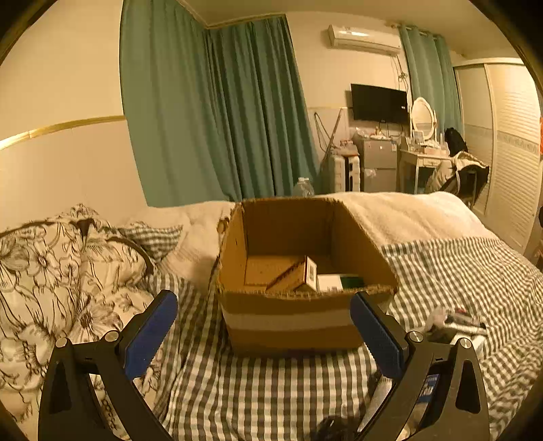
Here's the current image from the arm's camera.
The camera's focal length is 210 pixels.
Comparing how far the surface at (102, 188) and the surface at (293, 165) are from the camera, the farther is the surface at (293, 165).
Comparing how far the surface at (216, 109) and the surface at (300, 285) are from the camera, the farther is the surface at (216, 109).
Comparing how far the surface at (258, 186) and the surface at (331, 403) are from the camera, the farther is the surface at (258, 186).
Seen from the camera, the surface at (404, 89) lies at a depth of 1.6 metres.
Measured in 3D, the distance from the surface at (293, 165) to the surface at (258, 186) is 0.5 metres.
